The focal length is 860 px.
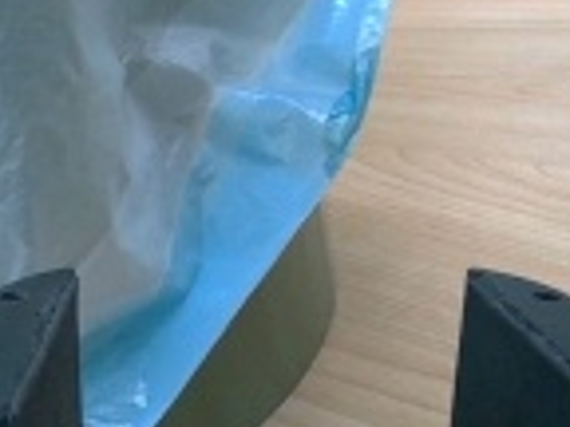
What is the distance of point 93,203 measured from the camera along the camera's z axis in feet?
0.48

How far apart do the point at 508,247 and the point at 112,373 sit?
153 mm

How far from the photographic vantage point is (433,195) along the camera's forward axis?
0.30m

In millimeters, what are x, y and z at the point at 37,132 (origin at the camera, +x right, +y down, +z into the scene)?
(-41, -13, 140)

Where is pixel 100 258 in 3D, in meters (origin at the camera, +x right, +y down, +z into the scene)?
(-0.033, 0.008, 0.150)

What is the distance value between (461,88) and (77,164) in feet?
0.81

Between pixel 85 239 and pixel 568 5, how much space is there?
12.33 inches

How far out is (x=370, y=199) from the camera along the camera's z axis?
31.2 centimetres

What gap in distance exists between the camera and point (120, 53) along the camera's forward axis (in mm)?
146

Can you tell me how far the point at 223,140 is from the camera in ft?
0.52

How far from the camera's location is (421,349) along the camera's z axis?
24.3 cm

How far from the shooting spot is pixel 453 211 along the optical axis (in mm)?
295

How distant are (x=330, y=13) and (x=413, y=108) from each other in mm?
202

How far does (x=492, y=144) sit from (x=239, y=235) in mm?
186

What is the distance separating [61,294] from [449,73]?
30.3 centimetres

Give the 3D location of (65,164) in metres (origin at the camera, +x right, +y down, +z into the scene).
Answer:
(-0.037, -0.008, 0.143)

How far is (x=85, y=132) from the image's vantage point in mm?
142

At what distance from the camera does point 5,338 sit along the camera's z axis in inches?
3.39
